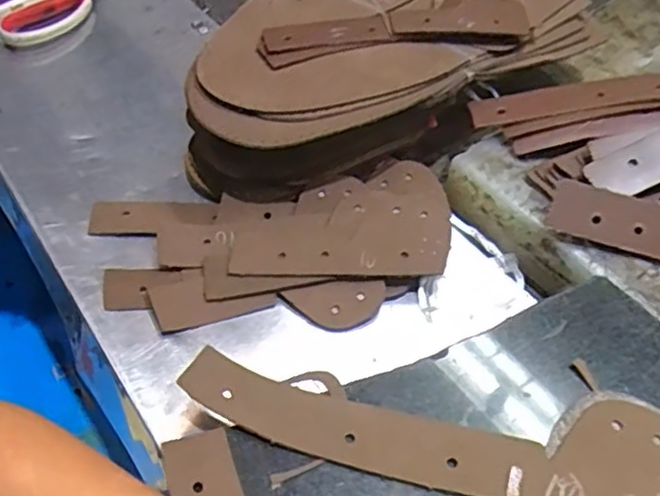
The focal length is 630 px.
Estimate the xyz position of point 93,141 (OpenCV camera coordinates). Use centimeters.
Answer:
(-18.9, -8.5, 49.3)

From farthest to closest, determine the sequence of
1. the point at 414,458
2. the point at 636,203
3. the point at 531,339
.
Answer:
the point at 636,203 → the point at 531,339 → the point at 414,458

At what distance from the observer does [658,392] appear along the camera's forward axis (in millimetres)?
331

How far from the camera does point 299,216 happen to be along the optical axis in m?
0.43

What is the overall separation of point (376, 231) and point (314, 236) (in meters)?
0.04

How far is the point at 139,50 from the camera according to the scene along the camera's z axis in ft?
1.89

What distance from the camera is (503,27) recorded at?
47.6 centimetres

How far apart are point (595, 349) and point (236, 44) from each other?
0.30m

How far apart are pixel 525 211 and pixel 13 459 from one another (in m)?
0.32

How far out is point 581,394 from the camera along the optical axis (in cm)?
32.9

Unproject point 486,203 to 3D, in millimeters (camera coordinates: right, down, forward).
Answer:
(104, -30, 439)

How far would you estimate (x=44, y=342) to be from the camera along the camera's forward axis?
1319 mm

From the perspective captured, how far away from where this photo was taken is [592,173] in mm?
404

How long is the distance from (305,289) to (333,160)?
0.317ft

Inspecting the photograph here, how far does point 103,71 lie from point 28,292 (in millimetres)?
957

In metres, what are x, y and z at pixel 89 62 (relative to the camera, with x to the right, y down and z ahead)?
(-0.218, -0.168, 0.560)

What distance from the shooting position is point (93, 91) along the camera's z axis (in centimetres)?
53.0

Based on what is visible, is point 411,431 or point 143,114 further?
point 143,114

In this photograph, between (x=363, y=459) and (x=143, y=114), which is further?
(x=143, y=114)

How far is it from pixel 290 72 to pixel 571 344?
9.75 inches

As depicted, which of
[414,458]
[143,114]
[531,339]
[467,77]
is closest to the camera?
[414,458]

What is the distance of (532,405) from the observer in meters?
0.33

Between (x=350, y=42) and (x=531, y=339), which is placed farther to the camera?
(x=350, y=42)
